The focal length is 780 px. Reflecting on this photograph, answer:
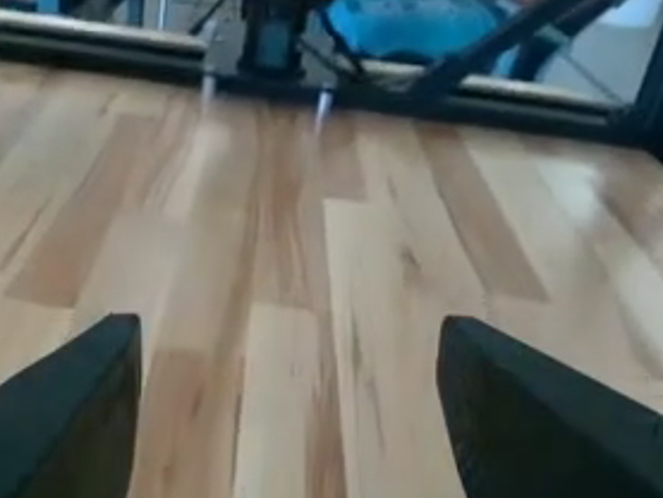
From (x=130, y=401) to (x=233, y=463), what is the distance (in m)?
0.22

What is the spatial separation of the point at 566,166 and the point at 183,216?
1.192 feet

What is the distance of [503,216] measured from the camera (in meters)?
0.57

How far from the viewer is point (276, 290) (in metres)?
0.42

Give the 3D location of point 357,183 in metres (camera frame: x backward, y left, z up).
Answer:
(-0.575, -0.017, 0.049)

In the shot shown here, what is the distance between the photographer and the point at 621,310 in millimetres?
479

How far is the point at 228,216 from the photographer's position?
48.8cm

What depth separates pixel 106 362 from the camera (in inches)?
3.36

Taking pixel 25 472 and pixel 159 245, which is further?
pixel 159 245

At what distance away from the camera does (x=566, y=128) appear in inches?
29.95

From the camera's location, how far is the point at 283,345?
1.224 ft

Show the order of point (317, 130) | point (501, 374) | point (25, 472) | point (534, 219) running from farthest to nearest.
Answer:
point (317, 130), point (534, 219), point (501, 374), point (25, 472)

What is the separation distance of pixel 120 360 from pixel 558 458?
0.157 ft

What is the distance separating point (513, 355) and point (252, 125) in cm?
56.7

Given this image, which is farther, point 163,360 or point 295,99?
point 295,99

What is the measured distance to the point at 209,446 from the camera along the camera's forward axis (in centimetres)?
30.6

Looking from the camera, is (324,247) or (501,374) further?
(324,247)

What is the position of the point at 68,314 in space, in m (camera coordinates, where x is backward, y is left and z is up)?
(-0.359, 0.126, -0.032)

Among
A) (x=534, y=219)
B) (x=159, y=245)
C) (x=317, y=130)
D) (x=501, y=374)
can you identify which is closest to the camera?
(x=501, y=374)

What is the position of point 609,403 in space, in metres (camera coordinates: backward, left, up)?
(-0.084, -0.028, -0.016)

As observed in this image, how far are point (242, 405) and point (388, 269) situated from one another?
0.534 ft

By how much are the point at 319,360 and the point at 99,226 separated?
166mm

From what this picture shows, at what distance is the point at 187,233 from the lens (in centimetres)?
45.8
